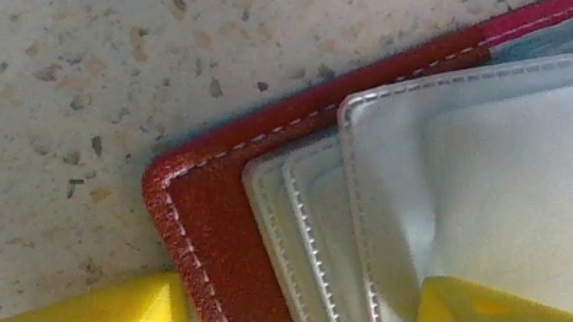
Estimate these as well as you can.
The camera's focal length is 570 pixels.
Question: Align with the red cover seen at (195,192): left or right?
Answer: left

